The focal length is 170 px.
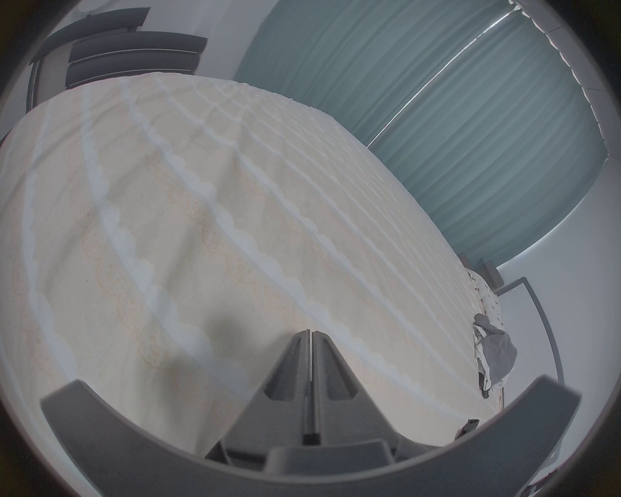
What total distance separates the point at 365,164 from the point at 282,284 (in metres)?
0.603

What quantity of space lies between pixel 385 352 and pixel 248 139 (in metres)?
0.336

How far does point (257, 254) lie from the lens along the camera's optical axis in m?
0.135

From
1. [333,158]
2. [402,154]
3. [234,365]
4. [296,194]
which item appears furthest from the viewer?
[402,154]

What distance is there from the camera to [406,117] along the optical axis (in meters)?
0.967

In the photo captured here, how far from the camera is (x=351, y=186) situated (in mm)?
345

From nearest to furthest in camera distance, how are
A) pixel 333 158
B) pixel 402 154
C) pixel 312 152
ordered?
pixel 312 152
pixel 333 158
pixel 402 154

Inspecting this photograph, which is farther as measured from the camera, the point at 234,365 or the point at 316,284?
the point at 316,284

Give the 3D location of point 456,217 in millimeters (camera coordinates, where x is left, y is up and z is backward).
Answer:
(-1300, 278, -1176)

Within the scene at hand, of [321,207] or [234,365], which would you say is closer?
[234,365]

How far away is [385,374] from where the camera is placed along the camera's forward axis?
14.1 cm

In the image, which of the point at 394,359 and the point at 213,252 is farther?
the point at 394,359

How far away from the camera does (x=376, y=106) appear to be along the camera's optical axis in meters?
1.017

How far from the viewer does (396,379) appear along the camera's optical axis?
14.5cm

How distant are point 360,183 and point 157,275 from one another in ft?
1.388

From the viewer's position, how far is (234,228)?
0.441 ft

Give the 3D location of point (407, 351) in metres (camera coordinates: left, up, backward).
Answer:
(-0.126, -0.134, -0.178)

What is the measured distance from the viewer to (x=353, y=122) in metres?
1.163

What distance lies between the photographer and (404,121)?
99.0 centimetres

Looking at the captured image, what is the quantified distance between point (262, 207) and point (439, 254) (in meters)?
0.708

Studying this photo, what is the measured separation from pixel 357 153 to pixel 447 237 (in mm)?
1331

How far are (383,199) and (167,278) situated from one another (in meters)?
0.483

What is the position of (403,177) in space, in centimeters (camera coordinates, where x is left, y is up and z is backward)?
(-78.7, 59.4, -123.1)
